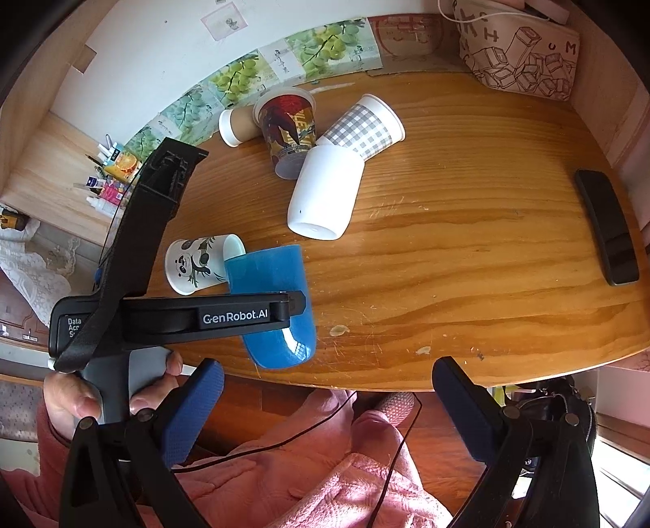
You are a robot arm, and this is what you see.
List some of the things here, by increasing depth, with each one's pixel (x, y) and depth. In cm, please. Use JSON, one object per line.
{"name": "checkered paper cup", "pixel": [370, 126], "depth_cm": 21.9}
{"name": "white plastic cup", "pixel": [321, 206], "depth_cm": 22.0}
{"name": "dark red paper cup", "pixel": [284, 115], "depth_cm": 24.7}
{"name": "white plastic cup", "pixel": [191, 266], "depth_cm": 25.2}

